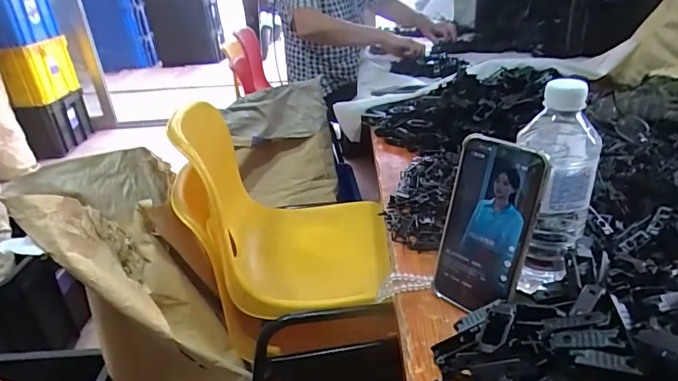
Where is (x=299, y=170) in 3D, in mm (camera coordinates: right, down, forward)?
(-102, -51, 1181)

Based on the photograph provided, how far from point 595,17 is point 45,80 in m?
2.33

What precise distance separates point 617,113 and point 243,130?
798 mm

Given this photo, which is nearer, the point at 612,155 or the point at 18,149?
the point at 612,155

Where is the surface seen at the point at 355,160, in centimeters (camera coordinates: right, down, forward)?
(7.1, -12.7, 192.3)

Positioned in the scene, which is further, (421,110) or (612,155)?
(421,110)

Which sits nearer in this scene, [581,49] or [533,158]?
[533,158]

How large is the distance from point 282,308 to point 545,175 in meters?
0.48

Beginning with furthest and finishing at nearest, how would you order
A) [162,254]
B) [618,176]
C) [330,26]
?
[330,26]
[162,254]
[618,176]

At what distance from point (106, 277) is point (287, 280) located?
306 millimetres

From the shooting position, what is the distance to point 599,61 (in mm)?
1067

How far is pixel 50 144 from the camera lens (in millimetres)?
2236

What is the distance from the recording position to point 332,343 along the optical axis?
74.4 centimetres

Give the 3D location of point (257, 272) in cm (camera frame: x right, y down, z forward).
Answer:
(-15.0, 15.1, 83.3)

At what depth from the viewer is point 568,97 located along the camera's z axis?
14.71 inches

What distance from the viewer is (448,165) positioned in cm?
69.0

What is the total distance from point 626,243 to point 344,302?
1.338 feet

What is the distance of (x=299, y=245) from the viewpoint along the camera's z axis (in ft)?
2.85

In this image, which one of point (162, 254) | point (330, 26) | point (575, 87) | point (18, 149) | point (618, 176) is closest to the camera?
point (575, 87)

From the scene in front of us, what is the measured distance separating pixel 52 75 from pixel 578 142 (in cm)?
247.4

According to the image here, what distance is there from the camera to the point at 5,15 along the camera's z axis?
6.605 feet

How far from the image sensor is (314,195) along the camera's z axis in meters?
1.21

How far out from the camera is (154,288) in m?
0.76
